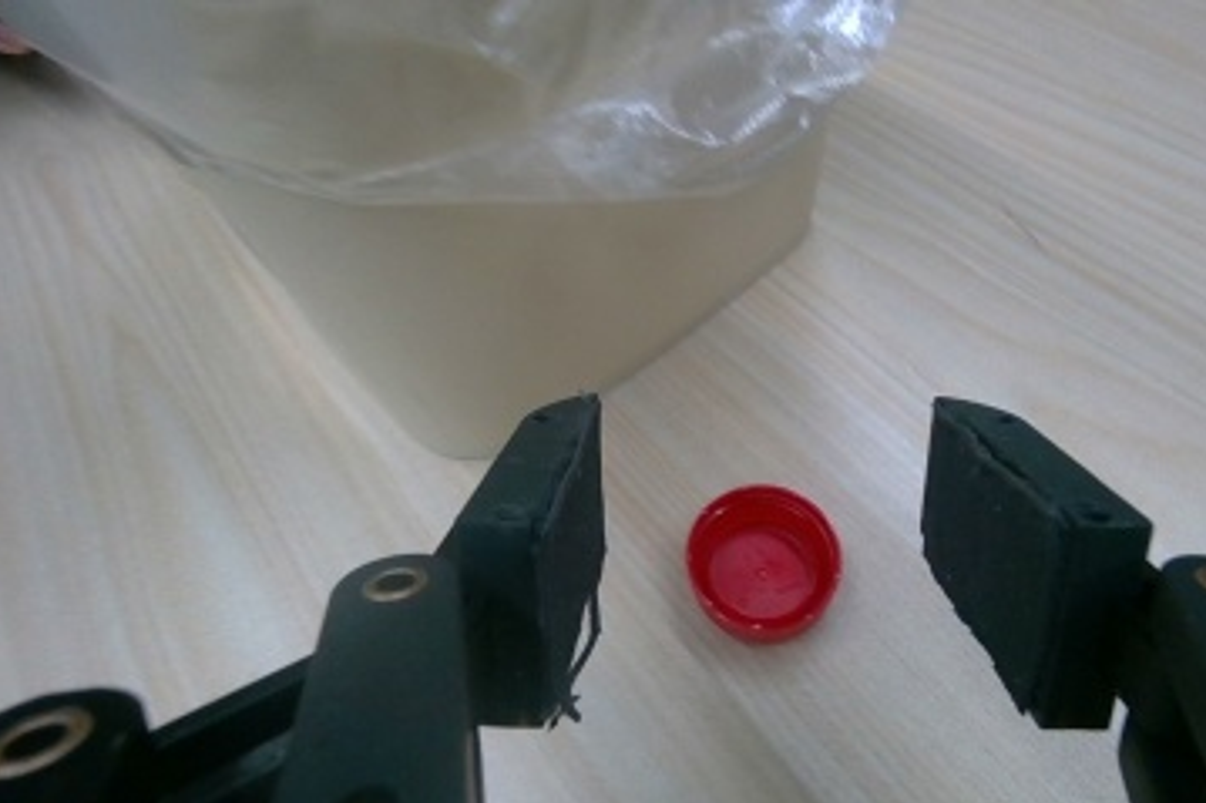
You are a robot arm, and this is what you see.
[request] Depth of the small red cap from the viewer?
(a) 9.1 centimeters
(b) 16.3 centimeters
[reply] (b) 16.3 centimeters
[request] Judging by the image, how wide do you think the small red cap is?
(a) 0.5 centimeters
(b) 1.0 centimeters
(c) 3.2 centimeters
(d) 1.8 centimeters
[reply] (c) 3.2 centimeters
